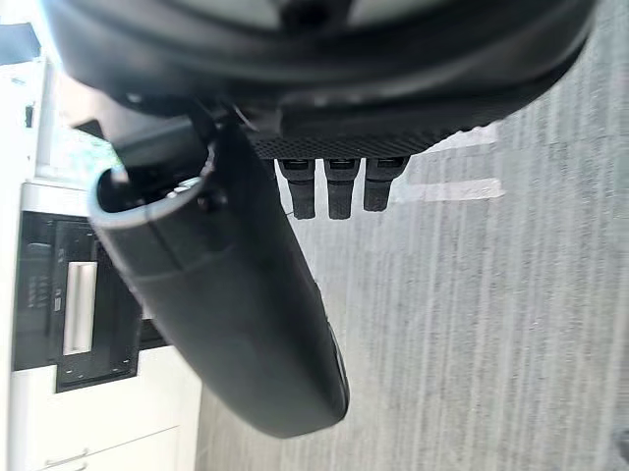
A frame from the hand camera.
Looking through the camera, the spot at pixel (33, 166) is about 1.07 m away.
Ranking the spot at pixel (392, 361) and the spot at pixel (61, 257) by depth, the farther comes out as the spot at pixel (61, 257).
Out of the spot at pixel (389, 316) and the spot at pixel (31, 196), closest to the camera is the spot at pixel (389, 316).
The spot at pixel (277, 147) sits 0.08 m from the camera.
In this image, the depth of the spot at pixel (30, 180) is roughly 1.05 m.
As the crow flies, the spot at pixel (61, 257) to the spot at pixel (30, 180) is 0.29 m.
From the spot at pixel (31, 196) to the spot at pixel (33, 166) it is 0.12 m.
